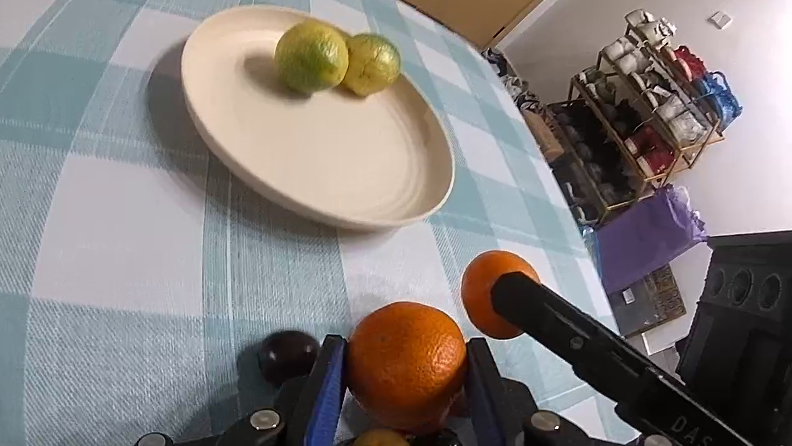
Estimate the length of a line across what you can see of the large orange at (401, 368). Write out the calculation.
Actual size ≈ 3.8 cm
Edge pixels: (348, 368), (466, 368)
Size in pixels = 466 - 348 = 118 px
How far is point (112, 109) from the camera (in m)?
0.15
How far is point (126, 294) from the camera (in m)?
0.13
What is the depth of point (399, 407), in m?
0.11
